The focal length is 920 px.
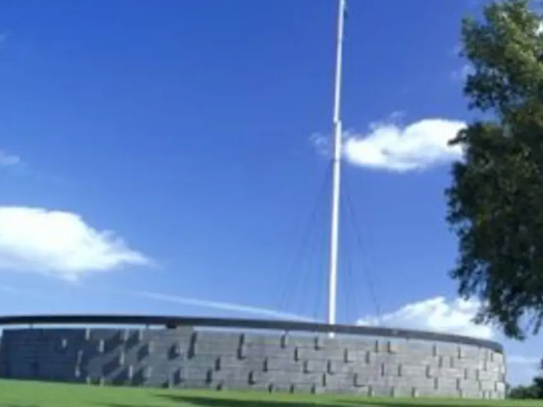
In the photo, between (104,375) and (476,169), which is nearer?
(476,169)

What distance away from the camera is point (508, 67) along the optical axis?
74.5ft

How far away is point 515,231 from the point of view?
22169mm

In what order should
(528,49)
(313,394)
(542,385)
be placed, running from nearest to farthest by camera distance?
1. (528,49)
2. (313,394)
3. (542,385)

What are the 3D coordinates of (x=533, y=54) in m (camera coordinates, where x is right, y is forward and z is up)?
(6.20, 21.99, 3.53)

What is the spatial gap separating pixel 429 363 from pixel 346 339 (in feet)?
14.7

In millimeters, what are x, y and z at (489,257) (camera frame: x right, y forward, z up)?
(5551, 23601, -1372)

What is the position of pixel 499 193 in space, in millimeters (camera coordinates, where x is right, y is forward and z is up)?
(5630, 22946, 242)

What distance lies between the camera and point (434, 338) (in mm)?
45075

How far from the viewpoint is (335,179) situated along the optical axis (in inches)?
2260

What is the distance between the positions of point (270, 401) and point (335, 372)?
12.0 metres

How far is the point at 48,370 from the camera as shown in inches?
1712

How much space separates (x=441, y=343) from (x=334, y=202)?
552 inches

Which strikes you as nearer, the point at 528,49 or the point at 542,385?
the point at 528,49

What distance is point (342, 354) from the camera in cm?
4176

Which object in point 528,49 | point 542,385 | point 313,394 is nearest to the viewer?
point 528,49

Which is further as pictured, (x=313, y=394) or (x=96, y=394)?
(x=313, y=394)

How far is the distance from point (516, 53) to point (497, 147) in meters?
2.38

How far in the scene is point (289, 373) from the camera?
134ft

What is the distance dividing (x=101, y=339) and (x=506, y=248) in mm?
24696

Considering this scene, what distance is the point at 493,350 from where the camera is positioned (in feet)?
164

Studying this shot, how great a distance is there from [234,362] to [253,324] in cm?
213

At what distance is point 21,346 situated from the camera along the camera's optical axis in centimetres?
4539
